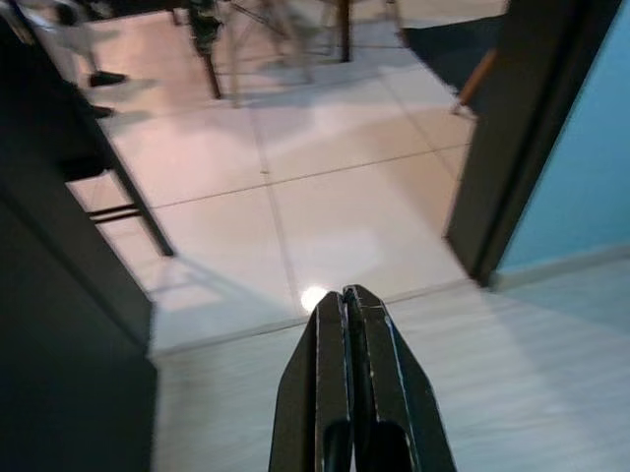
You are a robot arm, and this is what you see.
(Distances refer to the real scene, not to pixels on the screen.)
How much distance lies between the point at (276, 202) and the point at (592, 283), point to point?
83.1 cm
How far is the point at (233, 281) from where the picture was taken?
101.1 cm
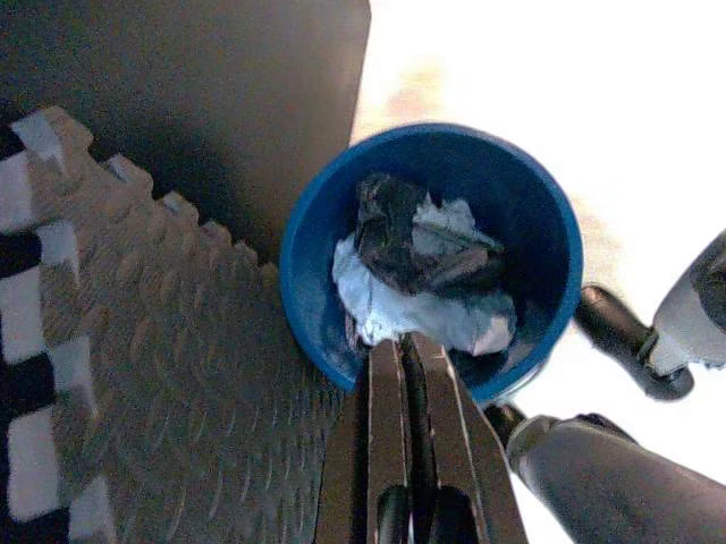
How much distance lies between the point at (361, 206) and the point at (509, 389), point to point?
25.1 cm
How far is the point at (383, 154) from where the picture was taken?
49.4 cm
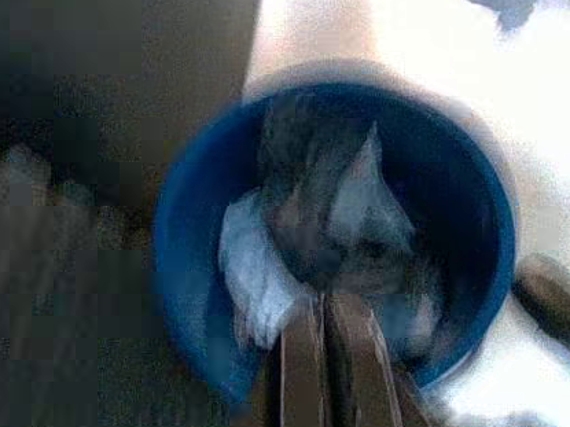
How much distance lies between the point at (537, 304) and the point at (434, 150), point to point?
24.1 cm
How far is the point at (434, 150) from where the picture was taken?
48.3 cm
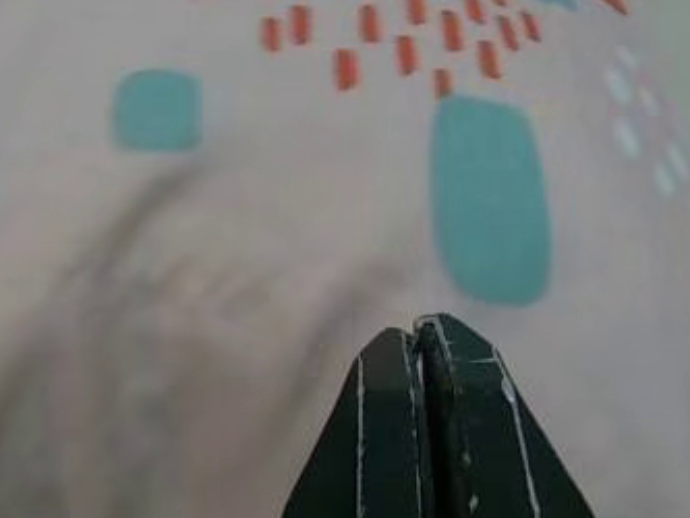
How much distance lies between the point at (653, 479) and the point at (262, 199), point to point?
8.1 cm
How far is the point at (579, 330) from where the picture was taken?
14.7 cm
